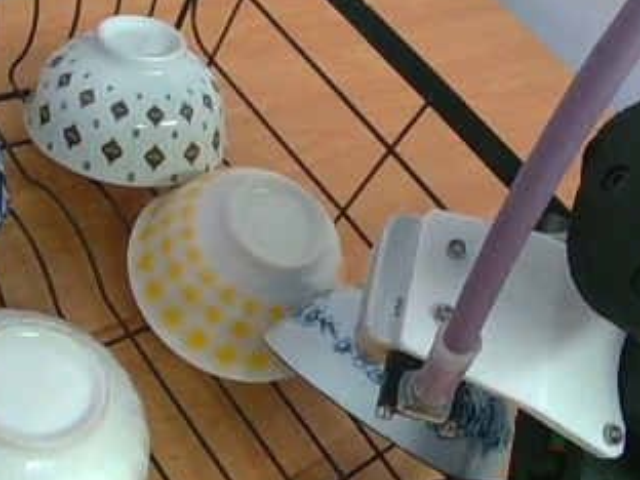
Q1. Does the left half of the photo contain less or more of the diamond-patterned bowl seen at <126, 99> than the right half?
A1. more

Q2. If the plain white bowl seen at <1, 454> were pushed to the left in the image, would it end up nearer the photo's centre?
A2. no

